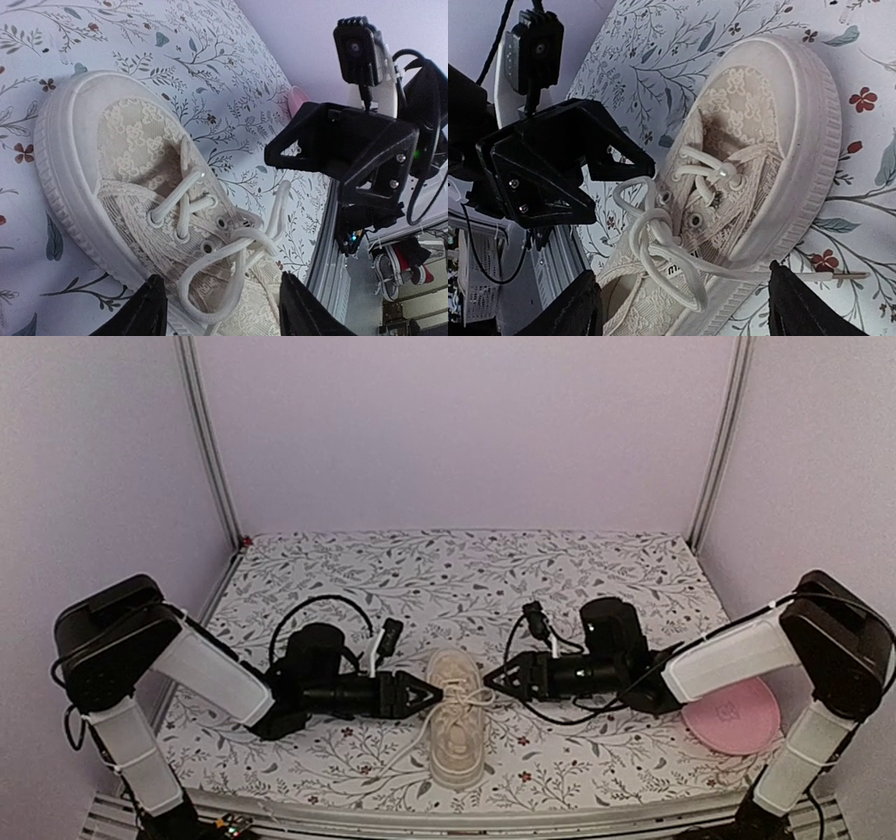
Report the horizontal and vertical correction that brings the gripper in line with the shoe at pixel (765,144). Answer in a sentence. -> The end effector points straight at the shoe at pixel (765,144) after shifting 0.040 m right and 0.024 m up.
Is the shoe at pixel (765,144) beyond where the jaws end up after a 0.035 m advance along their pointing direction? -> yep
